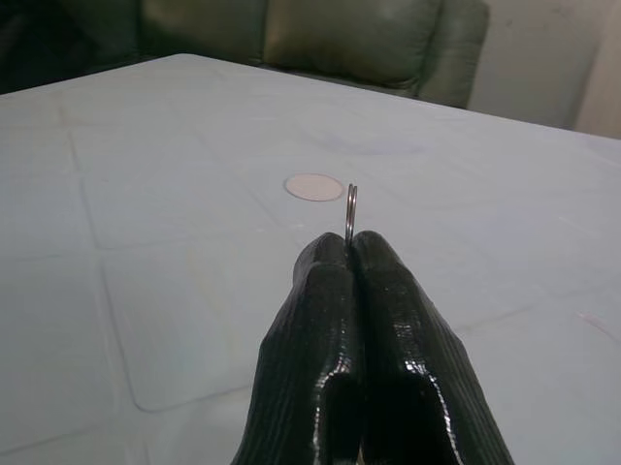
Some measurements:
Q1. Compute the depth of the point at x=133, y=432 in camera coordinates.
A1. about 12.5 centimetres

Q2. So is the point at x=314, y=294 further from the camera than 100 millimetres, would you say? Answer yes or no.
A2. no

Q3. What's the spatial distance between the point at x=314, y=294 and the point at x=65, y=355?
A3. about 12.9 centimetres

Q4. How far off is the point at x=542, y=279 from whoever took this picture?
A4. about 22.4 centimetres

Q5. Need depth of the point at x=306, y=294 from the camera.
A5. about 6.7 centimetres

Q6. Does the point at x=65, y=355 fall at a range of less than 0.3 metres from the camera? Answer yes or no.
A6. yes

